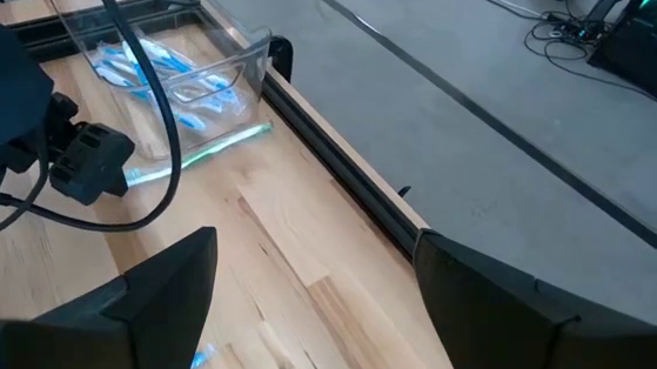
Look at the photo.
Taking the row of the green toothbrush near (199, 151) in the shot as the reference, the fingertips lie below it.
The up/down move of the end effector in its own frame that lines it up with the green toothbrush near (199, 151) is 64 millimeters down.
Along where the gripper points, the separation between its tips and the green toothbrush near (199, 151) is 309 millimeters.
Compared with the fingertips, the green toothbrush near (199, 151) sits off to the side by 102 millimeters left.
